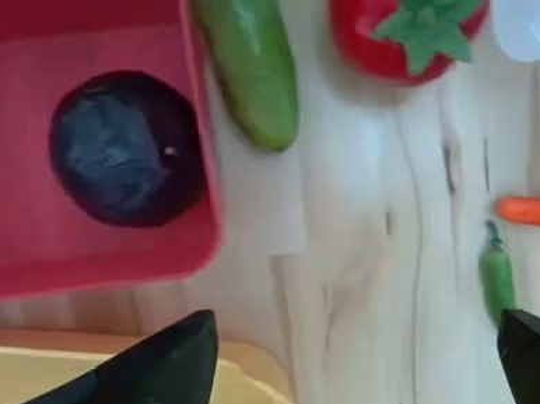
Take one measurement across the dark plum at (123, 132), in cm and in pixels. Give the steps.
Actual span ≈ 6.5 cm
Edges: (119, 71), (131, 226)
Span in the image = √((131 - 119)² + (226 - 71)²) = 155 px
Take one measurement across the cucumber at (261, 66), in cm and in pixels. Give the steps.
Actual span ≈ 3.5 cm
Edges: (219, 81), (293, 56)
Span in the image = √((293 - 219)² + (81 - 56)²) = 78 px
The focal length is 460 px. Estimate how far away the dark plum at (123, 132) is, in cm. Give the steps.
Depth = focal length × actual span / span in the image = 460 × 6.5 / 155 = 19.3 cm
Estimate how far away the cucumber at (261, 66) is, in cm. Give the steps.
Depth = focal length × actual span / span in the image = 460 × 3.5 / 78 = 20.6 cm
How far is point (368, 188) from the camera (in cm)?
24.3
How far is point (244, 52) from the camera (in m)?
0.19
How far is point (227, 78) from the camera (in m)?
0.20
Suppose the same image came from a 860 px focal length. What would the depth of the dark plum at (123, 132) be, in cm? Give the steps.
Depth = focal length × actual span / span in the image = 860 × 6.5 / 155 = 36.1 cm
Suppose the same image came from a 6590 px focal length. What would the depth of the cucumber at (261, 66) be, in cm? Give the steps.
Depth = focal length × actual span / span in the image = 6590 × 3.5 / 78 = 295.7 cm
